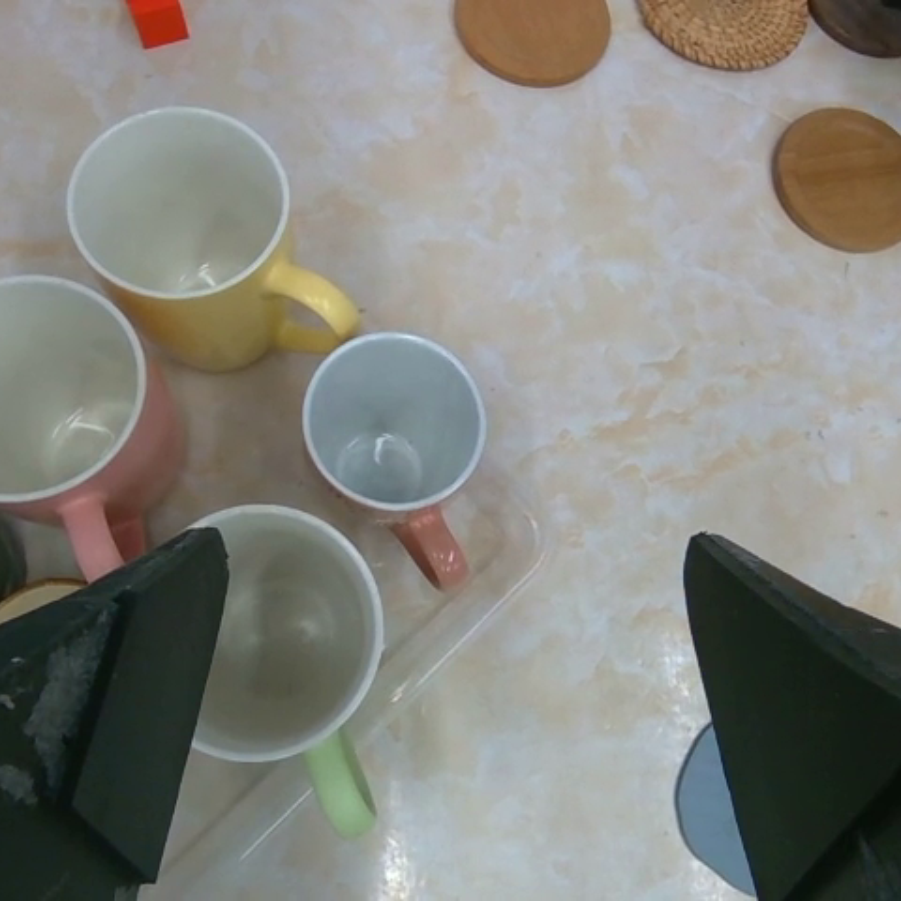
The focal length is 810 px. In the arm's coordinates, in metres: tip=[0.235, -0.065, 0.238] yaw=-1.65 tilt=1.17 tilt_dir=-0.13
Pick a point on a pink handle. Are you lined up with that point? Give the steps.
Pink handle: pixel (421, 530)
Spot straight below the gripper: (393, 644)
Offset right in the picture: about 0.007 m
Offset up in the picture: about 0.038 m
Picture right, in the arm's axes = (cos(yaw), sin(yaw)) = (cos(-1.65), sin(-1.65)) = (-0.079, -0.997)
Picture up, in the arm's axes = (-sin(yaw), cos(yaw)) = (0.997, -0.079)
Move = offset right * picture right + offset up * picture up = 0.007 * (-0.079, -0.997) + 0.038 * (0.997, -0.079) = (0.037, -0.010) m
Target = tip + move = (0.235, -0.065) + (0.037, -0.010) = (0.272, -0.075) m
Distance to move = sqrt(0.037^2 + (-0.010)^2) = 0.038 m
Lined up (within 0.02 m)? 0.038 >= 0.02, so no
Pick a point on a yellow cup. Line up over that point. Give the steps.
Yellow cup: pixel (179, 198)
Spot straight below the gripper: (393, 644)
Offset right in the picture: about -0.099 m
Offset up in the picture: about 0.184 m
Picture right, in the arm's axes = (cos(yaw), sin(yaw)) = (cos(-1.65), sin(-1.65)) = (-0.079, -0.997)
Picture up, in the arm's axes = (-sin(yaw), cos(yaw)) = (0.997, -0.079)
Move = offset right * picture right + offset up * picture up = -0.099 * (-0.079, -0.997) + 0.184 * (0.997, -0.079) = (0.191, 0.084) m
Target = tip + move = (0.235, -0.065) + (0.191, 0.084) = (0.426, 0.019) m
Distance to move = sqrt(0.191^2 + 0.084^2) = 0.209 m
Already lined up (within 0.02 m)? 0.209 >= 0.02, so no
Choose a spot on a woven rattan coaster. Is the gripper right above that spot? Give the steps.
Woven rattan coaster: pixel (714, 42)
Spot straight below the gripper: (393, 644)
Offset right in the picture: about 0.179 m
Offset up in the picture: about 0.342 m
Picture right, in the arm's axes = (cos(yaw), sin(yaw)) = (cos(-1.65), sin(-1.65)) = (-0.079, -0.997)
Picture up, in the arm's axes = (-sin(yaw), cos(yaw)) = (0.997, -0.079)
Move = offset right * picture right + offset up * picture up = 0.179 * (-0.079, -0.997) + 0.342 * (0.997, -0.079) = (0.327, -0.205) m
Target = tip + move = (0.235, -0.065) + (0.327, -0.205) = (0.562, -0.270) m
Distance to move = sqrt(0.327^2 + (-0.205)^2) = 0.386 m
Lined up (within 0.02 m)? 0.386 >= 0.02, so no
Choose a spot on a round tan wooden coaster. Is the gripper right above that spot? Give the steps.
Round tan wooden coaster: pixel (847, 169)
Spot straight below the gripper: (393, 644)
Offset right in the picture: about 0.252 m
Offset up in the picture: about 0.263 m
Picture right, in the arm's axes = (cos(yaw), sin(yaw)) = (cos(-1.65), sin(-1.65)) = (-0.079, -0.997)
Picture up, in the arm's axes = (-sin(yaw), cos(yaw)) = (0.997, -0.079)
Move = offset right * picture right + offset up * picture up = 0.252 * (-0.079, -0.997) + 0.263 * (0.997, -0.079) = (0.242, -0.272) m
Target = tip + move = (0.235, -0.065) + (0.242, -0.272) = (0.477, -0.337) m
Distance to move = sqrt(0.242^2 + (-0.272)^2) = 0.364 m
Lined up (within 0.02 m)? 0.364 >= 0.02, so no
